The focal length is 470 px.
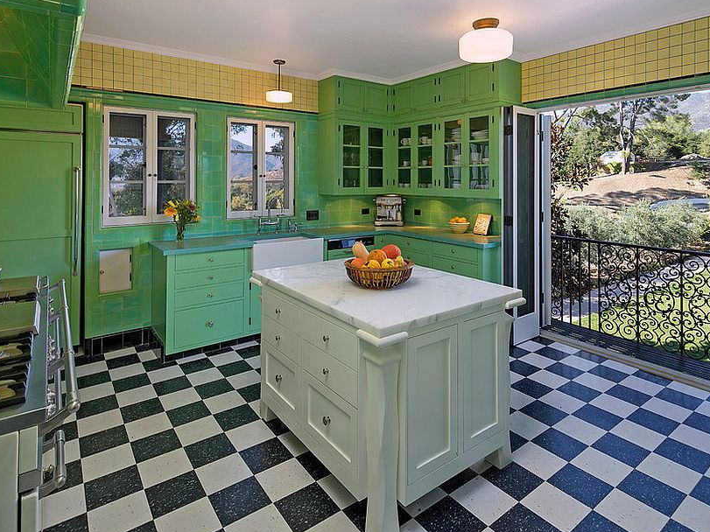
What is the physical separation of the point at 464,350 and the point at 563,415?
1.25 meters

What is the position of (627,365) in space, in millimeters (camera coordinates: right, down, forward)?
(2149, 784, 3570)

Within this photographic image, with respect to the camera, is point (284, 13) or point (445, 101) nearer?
point (284, 13)

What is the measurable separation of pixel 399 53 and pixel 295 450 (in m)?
3.37

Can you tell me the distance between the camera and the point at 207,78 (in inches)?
172

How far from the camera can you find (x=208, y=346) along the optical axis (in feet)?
13.1

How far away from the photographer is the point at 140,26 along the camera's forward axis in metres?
3.55

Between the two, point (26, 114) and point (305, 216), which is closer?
point (26, 114)

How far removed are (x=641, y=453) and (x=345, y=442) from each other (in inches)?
63.1

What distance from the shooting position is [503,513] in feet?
6.41

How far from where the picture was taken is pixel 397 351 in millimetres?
1796

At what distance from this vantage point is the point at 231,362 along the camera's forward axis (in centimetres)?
375

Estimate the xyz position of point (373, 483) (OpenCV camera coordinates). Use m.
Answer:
(0.07, 0.84, 1.79)

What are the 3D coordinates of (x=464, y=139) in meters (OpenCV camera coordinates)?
(1.04, -1.19, 4.38)

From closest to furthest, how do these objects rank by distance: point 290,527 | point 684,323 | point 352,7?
1. point 290,527
2. point 352,7
3. point 684,323

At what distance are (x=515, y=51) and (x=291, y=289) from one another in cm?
303

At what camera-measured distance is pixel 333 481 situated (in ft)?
7.22

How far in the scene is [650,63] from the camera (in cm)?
326

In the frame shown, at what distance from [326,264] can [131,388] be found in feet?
5.37

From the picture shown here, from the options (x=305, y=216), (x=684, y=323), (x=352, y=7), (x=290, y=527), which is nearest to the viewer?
(x=290, y=527)

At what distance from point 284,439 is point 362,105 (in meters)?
3.67

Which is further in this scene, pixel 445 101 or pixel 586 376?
pixel 445 101

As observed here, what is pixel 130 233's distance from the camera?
411 centimetres
